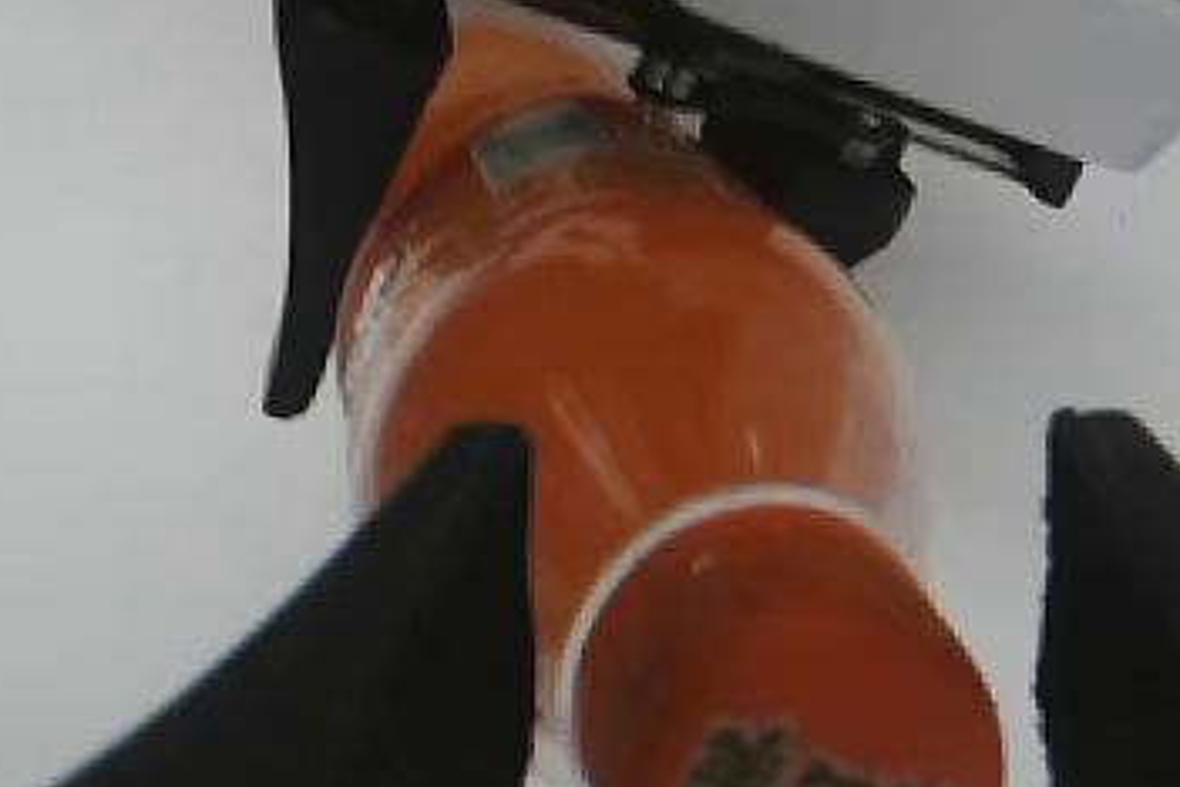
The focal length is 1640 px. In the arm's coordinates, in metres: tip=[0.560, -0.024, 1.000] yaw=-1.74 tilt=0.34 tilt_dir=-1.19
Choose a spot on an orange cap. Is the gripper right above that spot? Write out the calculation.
Orange cap: at (795, 781)
Where the gripper would land: (801, 546)
Offset right in the picture ≈ -0.007 m
Offset up in the picture ≈ -0.005 m
Picture right, in the arm's axes = (cos(yaw), sin(yaw)) = (cos(-1.74), sin(-1.74)) = (-0.168, -0.986)
Picture up, in the arm's axes = (-sin(yaw), cos(yaw)) = (0.986, -0.168)
Move = offset right · picture right + offset up · picture up = -0.007 · (-0.168, -0.986) + (-0.005) · (0.986, -0.168) = (-0.004, 0.008) m
Target = tip + move = (0.560, -0.024) + (-0.004, 0.008) = (0.556, -0.016) m
Length of the move = √((-0.004)² + 0.008²) = 0.009 m
Lined up (within 0.02 m)? 0.009 < 0.02, so yes
